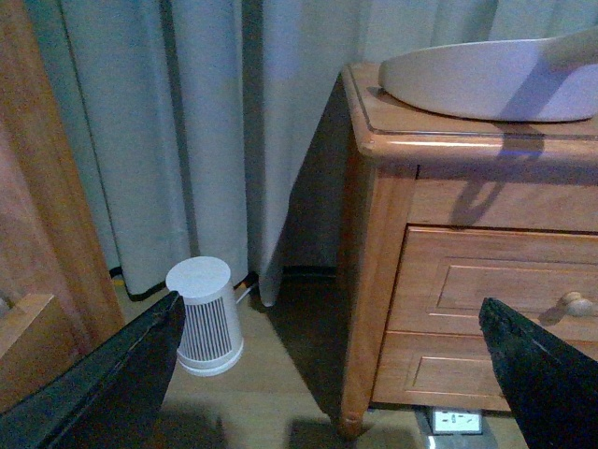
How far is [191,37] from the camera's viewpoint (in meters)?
0.552

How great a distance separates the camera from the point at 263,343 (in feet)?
2.614

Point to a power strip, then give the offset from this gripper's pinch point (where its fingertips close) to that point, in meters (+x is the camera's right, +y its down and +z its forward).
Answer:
[455, 422], offset (0.239, 0.282, 0.481)

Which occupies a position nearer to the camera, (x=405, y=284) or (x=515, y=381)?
(x=515, y=381)

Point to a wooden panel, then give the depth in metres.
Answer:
[37,215], 0.292 metres

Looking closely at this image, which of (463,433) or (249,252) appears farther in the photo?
(249,252)

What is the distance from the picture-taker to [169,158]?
2.283 ft

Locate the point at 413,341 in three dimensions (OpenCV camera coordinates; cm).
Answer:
(13.6, 13.3, 44.1)

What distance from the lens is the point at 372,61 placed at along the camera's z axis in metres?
0.631

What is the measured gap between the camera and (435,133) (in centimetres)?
31.2

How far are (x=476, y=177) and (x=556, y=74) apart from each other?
9.9cm

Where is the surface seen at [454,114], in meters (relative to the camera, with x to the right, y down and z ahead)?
(0.145, -0.107, 0.344)

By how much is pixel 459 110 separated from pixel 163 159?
0.535m

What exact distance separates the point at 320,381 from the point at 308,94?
20.88 inches

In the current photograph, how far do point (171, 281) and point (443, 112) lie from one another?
0.522 meters

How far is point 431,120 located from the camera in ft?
1.115

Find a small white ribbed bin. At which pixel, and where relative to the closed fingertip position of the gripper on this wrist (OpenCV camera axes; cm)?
(206,319), offset (-17.3, 13.8, 55.9)

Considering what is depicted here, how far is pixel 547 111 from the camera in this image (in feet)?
1.052

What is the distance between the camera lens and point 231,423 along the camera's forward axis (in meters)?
0.642

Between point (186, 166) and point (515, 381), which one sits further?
point (186, 166)
